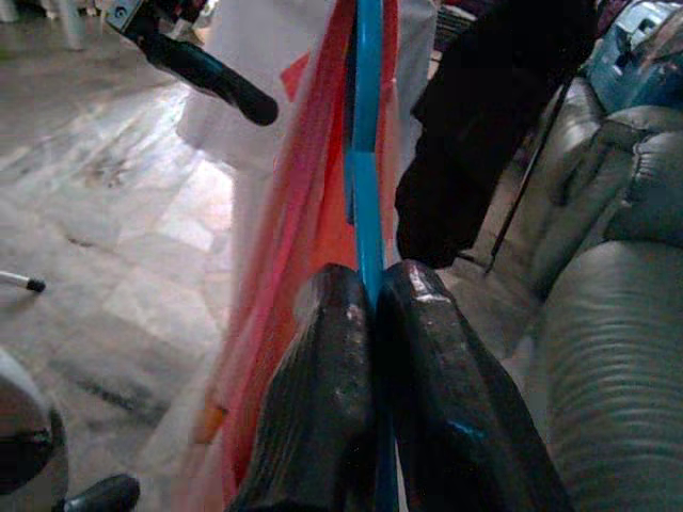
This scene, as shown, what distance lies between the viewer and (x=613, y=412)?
1.583 feet

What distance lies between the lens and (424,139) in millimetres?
643

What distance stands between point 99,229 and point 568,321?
3.530 ft

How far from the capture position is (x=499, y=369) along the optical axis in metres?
0.066

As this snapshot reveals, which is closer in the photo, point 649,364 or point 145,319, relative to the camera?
point 649,364

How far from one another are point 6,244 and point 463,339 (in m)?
1.249

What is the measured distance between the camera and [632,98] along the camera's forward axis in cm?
99.8

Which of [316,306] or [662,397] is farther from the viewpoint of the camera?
[662,397]

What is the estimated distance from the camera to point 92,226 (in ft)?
3.628

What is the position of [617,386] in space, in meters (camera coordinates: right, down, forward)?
(0.327, 0.161, 0.503)

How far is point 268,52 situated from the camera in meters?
0.589

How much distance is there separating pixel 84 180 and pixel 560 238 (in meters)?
1.296

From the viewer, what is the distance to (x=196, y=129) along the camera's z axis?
0.607 m

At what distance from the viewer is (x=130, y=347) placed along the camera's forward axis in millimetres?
892

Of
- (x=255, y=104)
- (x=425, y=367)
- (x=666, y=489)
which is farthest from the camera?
(x=666, y=489)

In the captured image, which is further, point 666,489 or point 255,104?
point 666,489

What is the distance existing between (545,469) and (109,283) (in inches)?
42.93

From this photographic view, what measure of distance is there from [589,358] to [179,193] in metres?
1.109

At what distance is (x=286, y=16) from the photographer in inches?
22.78

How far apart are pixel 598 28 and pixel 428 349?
2.227 feet

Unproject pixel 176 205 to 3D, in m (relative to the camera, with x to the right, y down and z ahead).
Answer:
(-0.465, -0.127, 1.222)

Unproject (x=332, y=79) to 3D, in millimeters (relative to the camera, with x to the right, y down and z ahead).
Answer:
(-2, -52, 130)

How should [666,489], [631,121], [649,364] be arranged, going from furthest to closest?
[631,121] → [649,364] → [666,489]
